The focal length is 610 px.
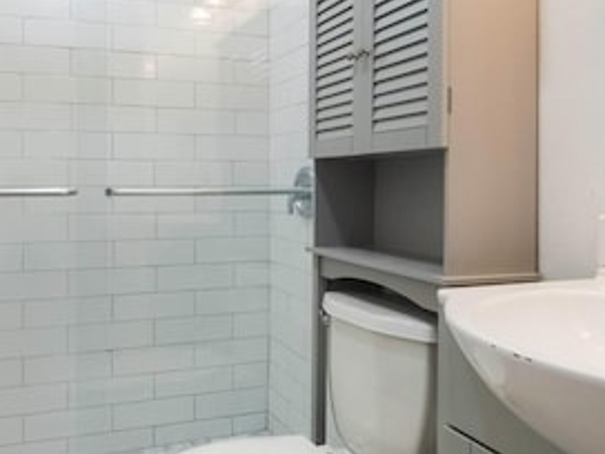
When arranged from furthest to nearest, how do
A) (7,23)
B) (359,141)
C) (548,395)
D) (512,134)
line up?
(7,23), (359,141), (512,134), (548,395)

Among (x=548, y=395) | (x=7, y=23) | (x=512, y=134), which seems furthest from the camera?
(x=7, y=23)

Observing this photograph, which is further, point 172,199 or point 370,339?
point 172,199

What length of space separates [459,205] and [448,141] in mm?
125

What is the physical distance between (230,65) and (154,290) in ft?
3.04

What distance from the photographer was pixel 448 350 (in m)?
1.06

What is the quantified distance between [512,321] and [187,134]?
1690 mm

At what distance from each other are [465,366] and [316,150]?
2.67 ft

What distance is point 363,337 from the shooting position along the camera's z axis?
138cm

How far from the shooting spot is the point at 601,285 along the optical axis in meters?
1.04

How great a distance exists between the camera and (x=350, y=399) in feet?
4.67

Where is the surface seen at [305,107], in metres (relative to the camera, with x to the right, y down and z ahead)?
(0.01, -0.43, 2.14)

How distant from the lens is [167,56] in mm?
2314

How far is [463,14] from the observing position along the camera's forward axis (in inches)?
46.0

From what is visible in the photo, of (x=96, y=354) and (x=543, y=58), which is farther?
(x=96, y=354)

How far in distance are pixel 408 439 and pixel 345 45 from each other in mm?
908

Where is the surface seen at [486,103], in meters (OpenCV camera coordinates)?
(0.35, -0.24, 1.21)

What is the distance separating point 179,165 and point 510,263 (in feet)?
4.84

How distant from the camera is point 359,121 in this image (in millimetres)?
1442

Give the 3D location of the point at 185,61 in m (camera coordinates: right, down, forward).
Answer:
(-0.46, -0.65, 2.34)

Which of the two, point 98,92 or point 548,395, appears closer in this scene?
point 548,395

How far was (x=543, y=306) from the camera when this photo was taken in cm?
100

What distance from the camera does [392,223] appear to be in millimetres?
1717
